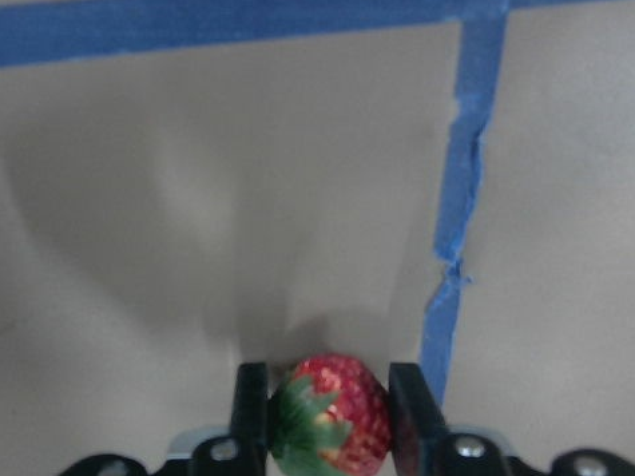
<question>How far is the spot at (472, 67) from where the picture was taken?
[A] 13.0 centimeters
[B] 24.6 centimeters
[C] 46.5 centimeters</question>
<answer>A</answer>
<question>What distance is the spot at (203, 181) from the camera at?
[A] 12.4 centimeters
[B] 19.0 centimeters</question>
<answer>A</answer>
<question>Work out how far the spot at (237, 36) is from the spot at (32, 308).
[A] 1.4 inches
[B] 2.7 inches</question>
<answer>B</answer>
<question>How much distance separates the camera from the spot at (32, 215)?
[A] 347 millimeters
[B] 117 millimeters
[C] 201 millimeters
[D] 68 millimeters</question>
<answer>B</answer>
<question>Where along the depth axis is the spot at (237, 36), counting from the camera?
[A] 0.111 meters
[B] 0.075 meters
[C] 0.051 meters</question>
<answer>A</answer>
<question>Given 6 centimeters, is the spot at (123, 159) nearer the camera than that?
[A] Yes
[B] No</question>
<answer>B</answer>
